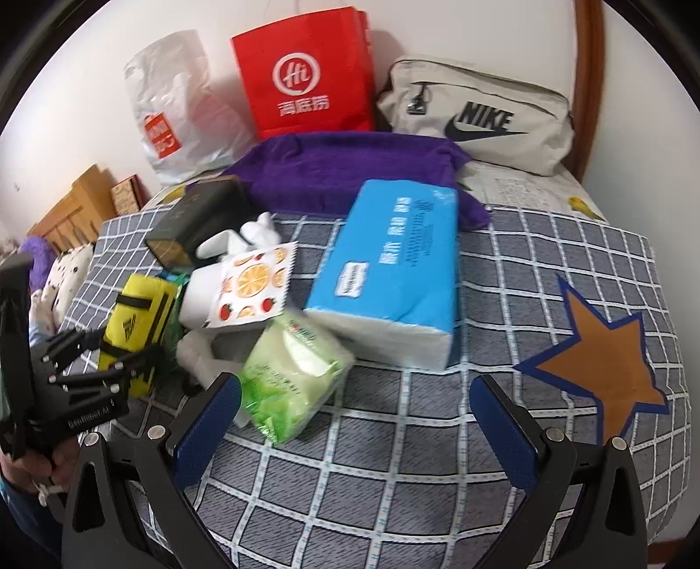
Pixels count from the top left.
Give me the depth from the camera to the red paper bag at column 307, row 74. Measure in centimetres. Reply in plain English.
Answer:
The camera sees the red paper bag at column 307, row 74 at a depth of 33 centimetres.
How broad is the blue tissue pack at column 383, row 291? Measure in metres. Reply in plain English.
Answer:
The estimated width of the blue tissue pack at column 383, row 291 is 0.08 metres.
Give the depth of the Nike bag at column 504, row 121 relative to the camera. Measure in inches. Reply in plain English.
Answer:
The depth of the Nike bag at column 504, row 121 is 12 inches.
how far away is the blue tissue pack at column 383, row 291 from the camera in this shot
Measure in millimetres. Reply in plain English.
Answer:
Relative to the camera, the blue tissue pack at column 383, row 291 sits at a depth of 155 millimetres.
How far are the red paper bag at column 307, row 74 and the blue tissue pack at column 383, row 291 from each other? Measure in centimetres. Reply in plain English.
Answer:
Measured in 3D, the distance from the red paper bag at column 307, row 74 to the blue tissue pack at column 383, row 291 is 43 centimetres.
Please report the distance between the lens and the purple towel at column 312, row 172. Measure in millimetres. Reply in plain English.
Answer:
The camera is separated from the purple towel at column 312, row 172 by 372 millimetres.
